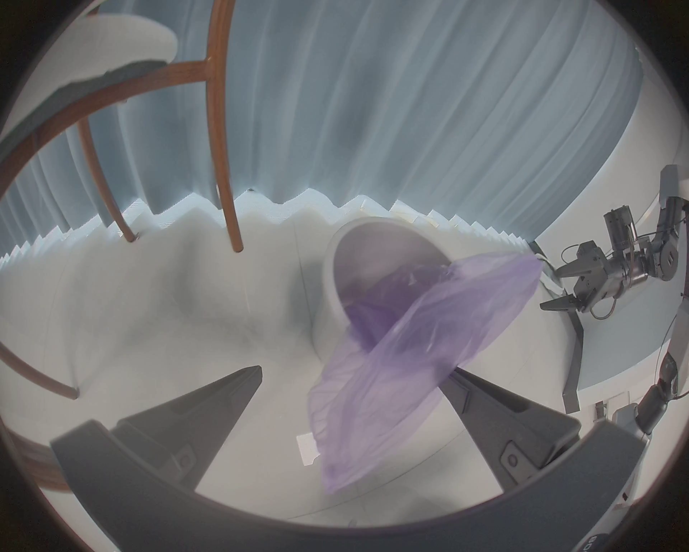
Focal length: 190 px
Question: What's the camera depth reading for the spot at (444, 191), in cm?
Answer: 66.5 cm

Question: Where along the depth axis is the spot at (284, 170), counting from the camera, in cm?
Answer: 43.7 cm

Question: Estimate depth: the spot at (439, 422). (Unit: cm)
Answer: 33.1 cm

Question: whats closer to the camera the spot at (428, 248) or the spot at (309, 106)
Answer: the spot at (428, 248)

